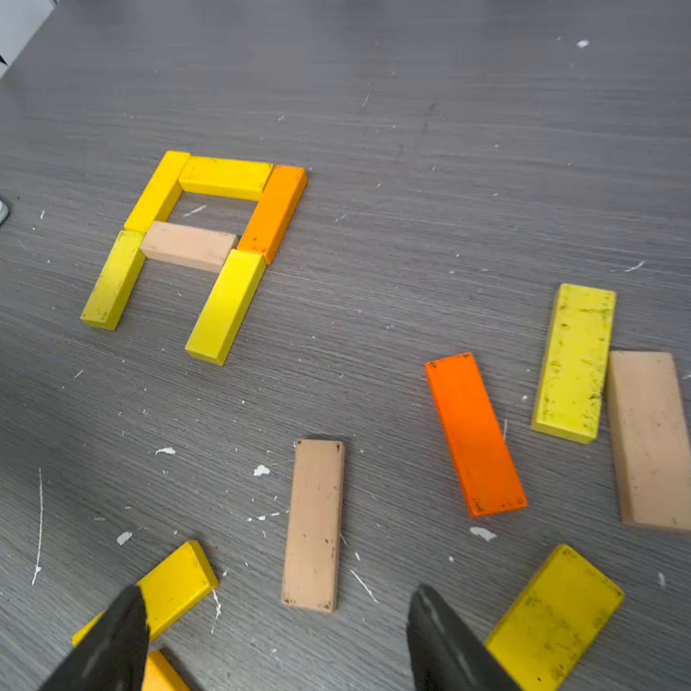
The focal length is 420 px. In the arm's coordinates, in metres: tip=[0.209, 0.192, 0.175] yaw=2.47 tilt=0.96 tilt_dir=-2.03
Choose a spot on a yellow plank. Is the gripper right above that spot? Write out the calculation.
Yellow plank: pixel (225, 308)
Going straight down, the gripper lands at: (373, 596)
Gap right in the picture: about -0.096 m
Gap up in the picture: about 0.185 m
Picture right, in the arm's axes = (cos(yaw), sin(yaw)) = (cos(2.47), sin(2.47)) = (-0.783, 0.622)
Picture up, in the arm's axes = (-sin(yaw), cos(yaw)) = (-0.622, -0.783)
Move = gap right * picture right + gap up * picture up = -0.096 * (-0.783, 0.622) + 0.185 * (-0.622, -0.783) = (-0.040, -0.205) m
Goal = tip + move = (0.209, 0.192) + (-0.040, -0.205) = (0.169, -0.013) m
Length of the move = sqrt((-0.040)^2 + (-0.205)^2) = 0.209 m
Lined up (within 0.02 m)? 0.209 >= 0.02, so no
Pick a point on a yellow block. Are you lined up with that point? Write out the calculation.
Yellow block: pixel (538, 641)
Going straight down, the gripper lands at: (373, 596)
Gap right in the picture: about 0.078 m
Gap up in the picture: about -0.017 m
Picture right, in the arm's axes = (cos(yaw), sin(yaw)) = (cos(2.47), sin(2.47)) = (-0.783, 0.622)
Picture up, in the arm's axes = (-sin(yaw), cos(yaw)) = (-0.622, -0.783)
Move = gap right * picture right + gap up * picture up = 0.078 * (-0.783, 0.622) + (-0.017) * (-0.622, -0.783) = (-0.051, 0.062) m
Goal = tip + move = (0.209, 0.192) + (-0.051, 0.062) = (0.158, 0.254) m
Length of the move = sqrt((-0.051)^2 + 0.062^2) = 0.080 m
Lined up (within 0.02 m)? 0.080 >= 0.02, so no
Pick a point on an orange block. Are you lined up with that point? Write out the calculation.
Orange block: pixel (492, 488)
Going straight down, the gripper lands at: (373, 596)
Gap right in the picture: about 0.070 m
Gap up in the picture: about 0.049 m
Picture right, in the arm's axes = (cos(yaw), sin(yaw)) = (cos(2.47), sin(2.47)) = (-0.783, 0.622)
Picture up, in the arm's axes = (-sin(yaw), cos(yaw)) = (-0.622, -0.783)
Move = gap right * picture right + gap up * picture up = 0.070 * (-0.783, 0.622) + 0.049 * (-0.622, -0.783) = (-0.085, 0.005) m
Goal = tip + move = (0.209, 0.192) + (-0.085, 0.005) = (0.124, 0.197) m
Length of the move = sqrt((-0.085)^2 + 0.005^2) = 0.085 m
Lined up (within 0.02 m)? 0.085 >= 0.02, so no
